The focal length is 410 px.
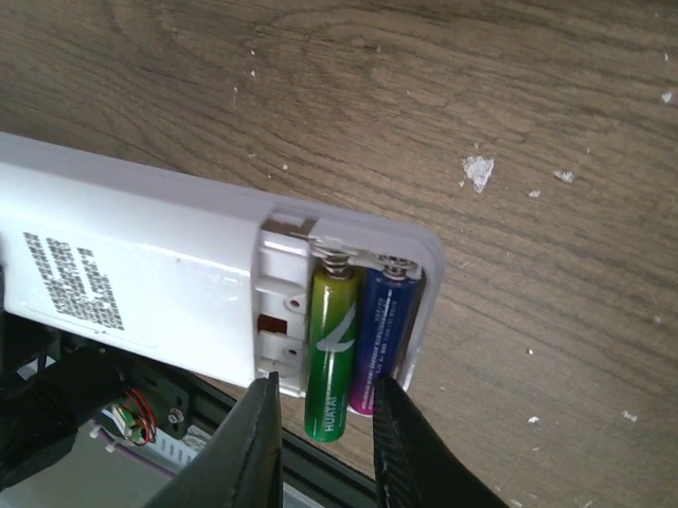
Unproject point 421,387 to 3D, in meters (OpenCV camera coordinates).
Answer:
(0.059, 0.094, 0.289)

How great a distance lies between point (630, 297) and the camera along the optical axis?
0.220 m

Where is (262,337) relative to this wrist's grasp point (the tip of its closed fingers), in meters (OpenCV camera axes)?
(-0.019, -0.015, 0.001)

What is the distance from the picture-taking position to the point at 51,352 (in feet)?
1.403

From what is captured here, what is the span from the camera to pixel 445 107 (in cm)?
22.5

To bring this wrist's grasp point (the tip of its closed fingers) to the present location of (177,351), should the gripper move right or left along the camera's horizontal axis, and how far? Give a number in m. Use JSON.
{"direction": "left", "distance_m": 0.042}

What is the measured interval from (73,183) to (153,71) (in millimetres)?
244

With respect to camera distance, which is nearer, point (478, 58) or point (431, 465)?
point (431, 465)

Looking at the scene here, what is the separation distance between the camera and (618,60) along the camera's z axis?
0.625ft

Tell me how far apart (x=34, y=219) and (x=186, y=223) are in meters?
0.037

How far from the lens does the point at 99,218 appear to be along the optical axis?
3.35 inches

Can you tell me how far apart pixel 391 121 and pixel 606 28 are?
0.357 ft

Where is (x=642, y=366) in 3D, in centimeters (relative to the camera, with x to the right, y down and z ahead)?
(17.1, 6.3, 22.9)

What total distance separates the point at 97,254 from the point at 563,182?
21.5 centimetres

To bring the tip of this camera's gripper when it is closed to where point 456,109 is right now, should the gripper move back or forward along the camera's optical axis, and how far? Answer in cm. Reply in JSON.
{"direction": "forward", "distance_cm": 12.8}

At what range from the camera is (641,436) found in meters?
0.241

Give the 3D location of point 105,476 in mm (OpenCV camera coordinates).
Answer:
(-282, 272, 498)

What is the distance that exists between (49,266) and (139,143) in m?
0.248

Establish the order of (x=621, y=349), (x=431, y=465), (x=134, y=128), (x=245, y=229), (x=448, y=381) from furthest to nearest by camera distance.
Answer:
(x=134, y=128) → (x=448, y=381) → (x=621, y=349) → (x=245, y=229) → (x=431, y=465)

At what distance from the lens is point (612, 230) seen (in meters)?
0.213

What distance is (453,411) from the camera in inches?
11.19

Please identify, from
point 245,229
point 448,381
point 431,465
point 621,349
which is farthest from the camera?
point 448,381

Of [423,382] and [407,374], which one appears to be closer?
[407,374]

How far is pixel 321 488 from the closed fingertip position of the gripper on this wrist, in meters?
0.312

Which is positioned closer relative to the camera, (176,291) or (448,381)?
(176,291)

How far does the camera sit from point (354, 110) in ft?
0.801

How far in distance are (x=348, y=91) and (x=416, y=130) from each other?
0.154 feet
